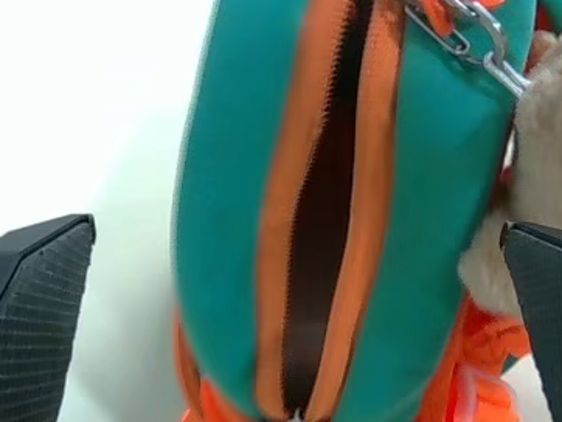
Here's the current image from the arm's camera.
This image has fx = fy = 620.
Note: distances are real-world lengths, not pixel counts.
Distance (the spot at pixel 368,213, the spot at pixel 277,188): 1.8 cm
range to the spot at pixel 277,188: 11.9 cm
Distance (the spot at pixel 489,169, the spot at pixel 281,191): 4.0 cm
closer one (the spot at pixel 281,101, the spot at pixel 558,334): the spot at pixel 558,334
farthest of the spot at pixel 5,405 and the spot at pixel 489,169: the spot at pixel 489,169
